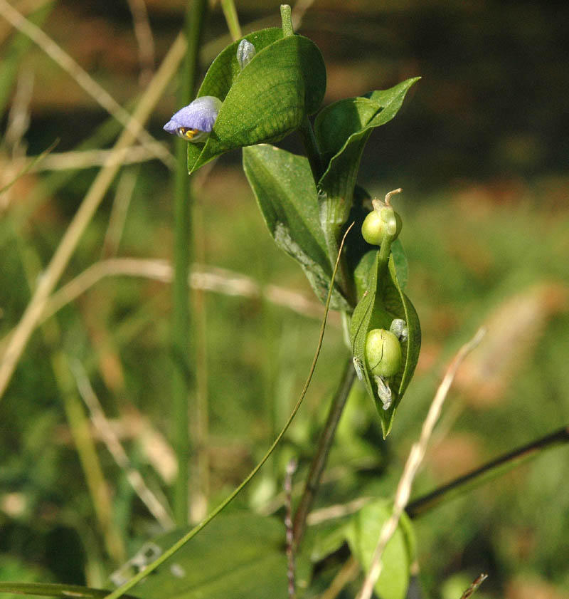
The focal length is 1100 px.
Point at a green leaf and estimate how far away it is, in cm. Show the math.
Pixel: (382, 317)
Endpoints: (378, 251), (387, 434)
Size in the image = √((387 − 378)² + (434 − 251)²) = 183 px
Real size ≈ 2.2 cm
Depth = focal length × real size ÷ size in the image = 1100 × 2.2 ÷ 183 = 13.2 cm
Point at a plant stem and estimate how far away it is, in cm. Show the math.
Pixel: (322, 451)
Endpoints: (295, 545), (351, 360)
Size in the image = √((351 − 295)² + (545 − 360)²) = 193 px
Real size ≈ 2.9 cm
Depth = focal length × real size ÷ size in the image = 1100 × 2.9 ÷ 193 = 16.5 cm
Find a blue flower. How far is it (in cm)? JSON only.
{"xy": [195, 119], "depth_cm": 12.5}
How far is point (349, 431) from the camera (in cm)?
23.0
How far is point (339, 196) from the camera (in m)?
0.142
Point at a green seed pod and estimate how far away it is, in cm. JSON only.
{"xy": [383, 352], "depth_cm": 13.2}
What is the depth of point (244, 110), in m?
0.125
